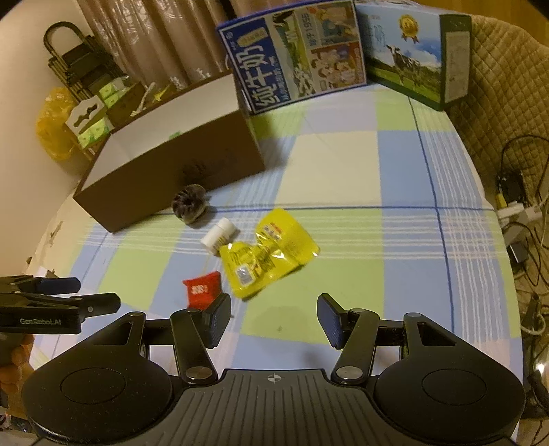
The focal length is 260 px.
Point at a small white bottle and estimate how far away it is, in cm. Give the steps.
Pixel: (219, 235)
Opposite edges: (207, 249), (231, 222)
Span in the image = sqrt((231 - 207)^2 + (249 - 222)^2) = 36 px
Physical span ≈ 4.9 cm
Distance = focal length * physical span / span in the image = 260 * 4.9 / 36 = 35.4 cm
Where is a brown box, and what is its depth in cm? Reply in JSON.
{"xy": [164, 164], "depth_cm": 35.9}
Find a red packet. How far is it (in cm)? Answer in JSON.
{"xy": [202, 288], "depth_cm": 28.6}
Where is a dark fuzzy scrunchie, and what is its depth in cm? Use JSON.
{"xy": [189, 202], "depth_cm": 39.0}
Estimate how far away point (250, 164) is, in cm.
39.5
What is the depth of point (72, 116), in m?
1.083
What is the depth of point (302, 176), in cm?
37.9
